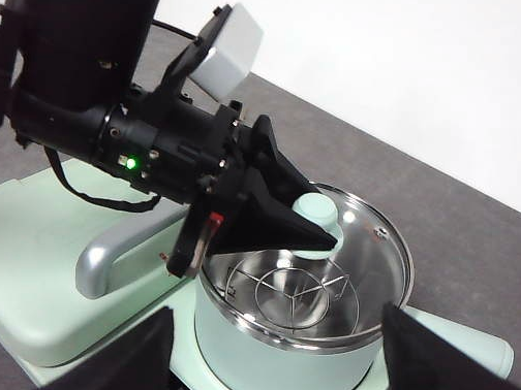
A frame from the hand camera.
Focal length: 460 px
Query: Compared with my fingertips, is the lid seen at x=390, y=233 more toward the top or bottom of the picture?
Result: Top.
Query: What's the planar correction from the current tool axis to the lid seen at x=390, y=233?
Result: Right by 8.7 cm; down by 7.6 cm.
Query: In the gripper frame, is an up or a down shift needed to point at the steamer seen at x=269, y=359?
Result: Down.
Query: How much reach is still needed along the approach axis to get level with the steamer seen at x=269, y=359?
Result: 13.9 cm.
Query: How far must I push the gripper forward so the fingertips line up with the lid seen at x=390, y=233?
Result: 22.4 cm.
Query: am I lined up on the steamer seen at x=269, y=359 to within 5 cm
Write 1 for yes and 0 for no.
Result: 0
